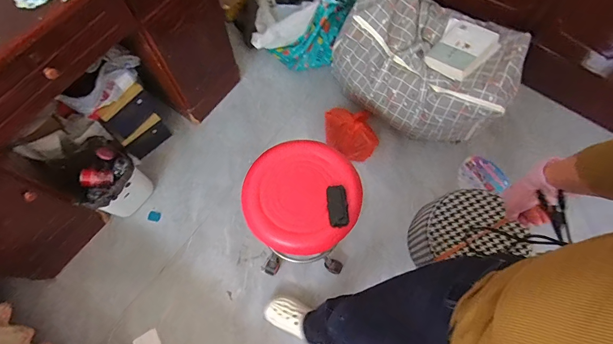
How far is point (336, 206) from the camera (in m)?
0.880
